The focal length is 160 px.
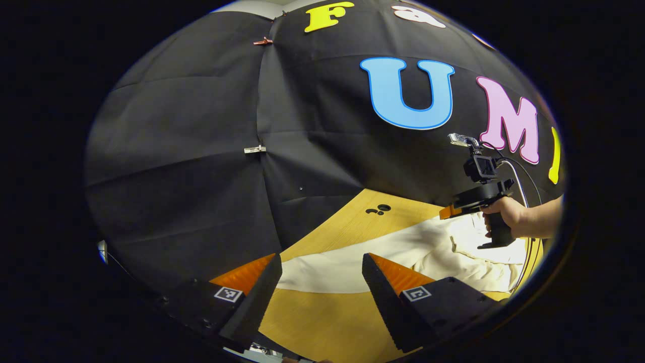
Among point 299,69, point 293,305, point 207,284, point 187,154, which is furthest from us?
point 299,69

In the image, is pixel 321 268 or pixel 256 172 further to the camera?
pixel 256 172

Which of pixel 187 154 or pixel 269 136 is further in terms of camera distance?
pixel 269 136

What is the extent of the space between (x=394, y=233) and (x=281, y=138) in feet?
2.01

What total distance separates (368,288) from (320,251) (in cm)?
17.1

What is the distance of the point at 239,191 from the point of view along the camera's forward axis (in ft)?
1.97

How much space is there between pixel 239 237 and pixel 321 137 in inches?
24.39

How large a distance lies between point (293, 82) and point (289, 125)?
0.24m

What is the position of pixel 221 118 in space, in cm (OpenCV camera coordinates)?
(-38.0, -28.4, 47.5)

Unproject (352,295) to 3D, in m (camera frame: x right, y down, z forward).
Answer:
(0.059, 0.244, 0.240)

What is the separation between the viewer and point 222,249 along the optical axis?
542 mm

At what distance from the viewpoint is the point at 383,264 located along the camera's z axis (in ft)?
0.38

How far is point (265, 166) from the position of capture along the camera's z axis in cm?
68.0

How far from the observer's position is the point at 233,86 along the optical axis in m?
0.46

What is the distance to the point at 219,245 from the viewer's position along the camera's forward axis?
20.97 inches

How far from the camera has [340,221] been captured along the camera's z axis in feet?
1.72

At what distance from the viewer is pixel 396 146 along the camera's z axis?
1.768 ft

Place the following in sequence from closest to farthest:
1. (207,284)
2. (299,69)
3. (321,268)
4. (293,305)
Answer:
(207,284)
(293,305)
(321,268)
(299,69)

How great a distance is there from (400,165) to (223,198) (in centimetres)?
71.0

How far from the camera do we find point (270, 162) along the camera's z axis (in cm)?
68.8

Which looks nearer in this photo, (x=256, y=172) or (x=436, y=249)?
(x=436, y=249)

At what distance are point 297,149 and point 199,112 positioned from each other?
18.39 inches

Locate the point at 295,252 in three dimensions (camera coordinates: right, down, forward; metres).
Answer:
(-0.070, 0.200, 0.381)
